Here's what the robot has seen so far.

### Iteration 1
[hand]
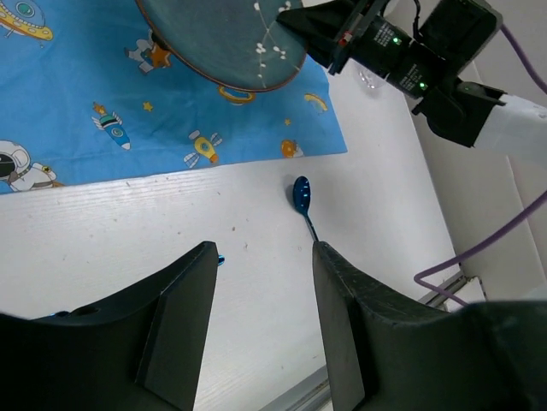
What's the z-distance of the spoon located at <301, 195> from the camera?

18.7 inches

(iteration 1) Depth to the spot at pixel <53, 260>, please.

11.4 inches


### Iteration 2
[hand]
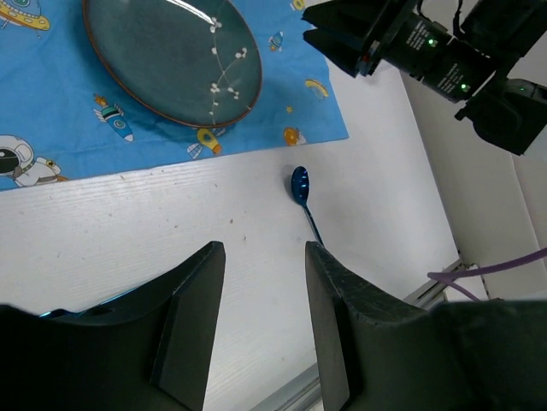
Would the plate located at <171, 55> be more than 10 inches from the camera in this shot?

Yes


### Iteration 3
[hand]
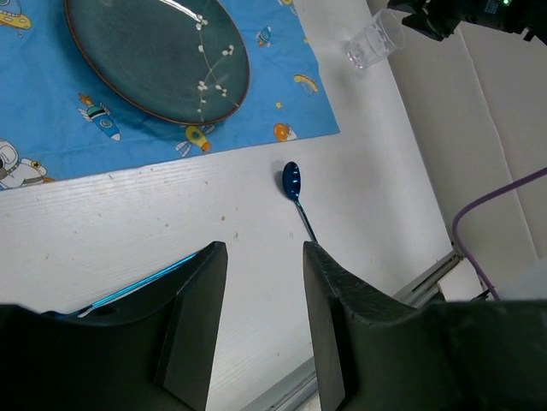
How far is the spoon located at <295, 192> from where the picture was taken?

18.6 inches

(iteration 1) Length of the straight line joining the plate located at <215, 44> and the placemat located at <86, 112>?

5.9 inches

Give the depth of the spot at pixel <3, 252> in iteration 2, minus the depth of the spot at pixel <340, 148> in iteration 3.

-12.8 inches

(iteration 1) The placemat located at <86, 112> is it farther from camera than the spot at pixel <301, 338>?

No

